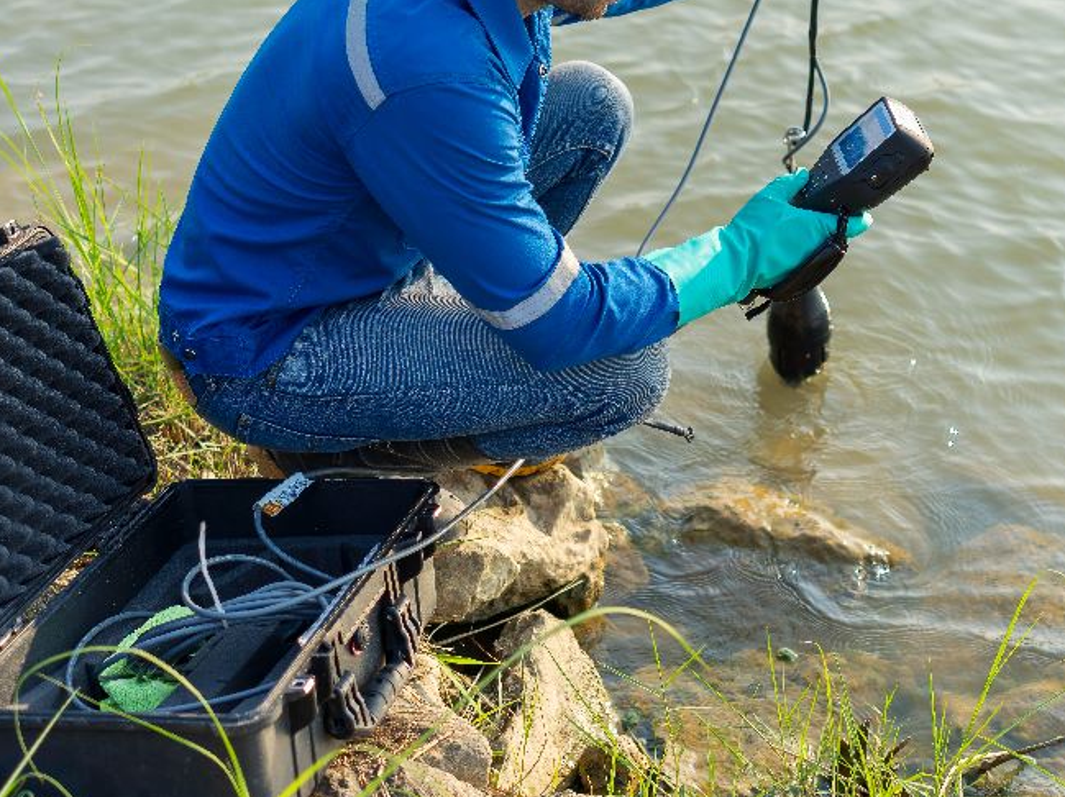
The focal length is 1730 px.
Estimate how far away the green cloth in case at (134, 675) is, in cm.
259.4
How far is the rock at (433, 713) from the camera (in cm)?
284.6
